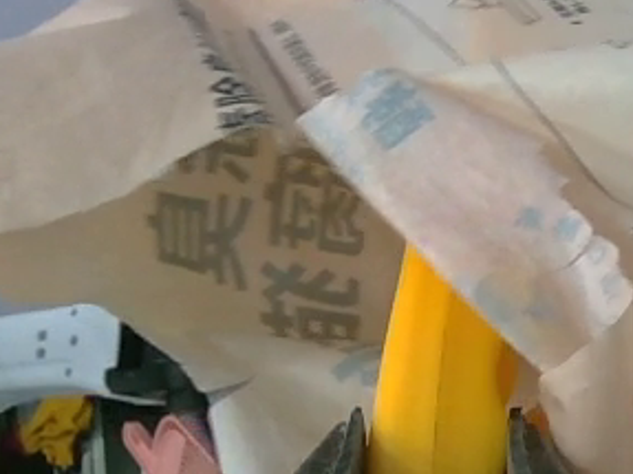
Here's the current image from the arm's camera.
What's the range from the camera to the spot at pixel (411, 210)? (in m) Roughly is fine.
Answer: 0.15 m.
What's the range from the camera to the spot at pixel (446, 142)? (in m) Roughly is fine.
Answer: 0.15 m.
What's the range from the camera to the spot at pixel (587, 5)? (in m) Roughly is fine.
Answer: 0.18 m.
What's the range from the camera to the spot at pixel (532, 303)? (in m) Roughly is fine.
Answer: 0.13 m.
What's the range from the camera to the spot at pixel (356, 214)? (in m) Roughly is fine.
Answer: 0.20 m.
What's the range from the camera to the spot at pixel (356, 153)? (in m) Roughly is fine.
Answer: 0.16 m.
